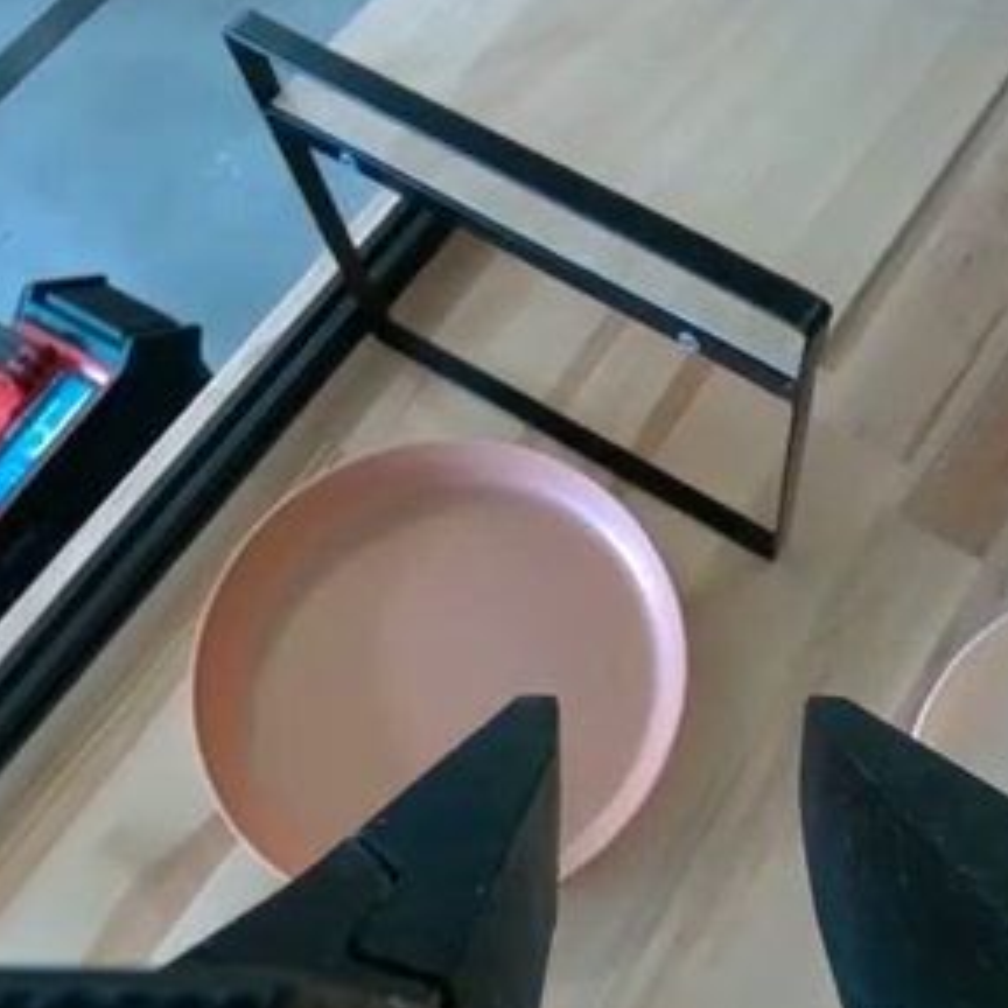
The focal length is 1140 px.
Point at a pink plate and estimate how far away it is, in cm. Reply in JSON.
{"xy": [439, 589], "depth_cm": 45.3}
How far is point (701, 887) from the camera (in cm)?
40.4
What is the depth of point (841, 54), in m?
0.358
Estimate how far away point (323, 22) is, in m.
1.771
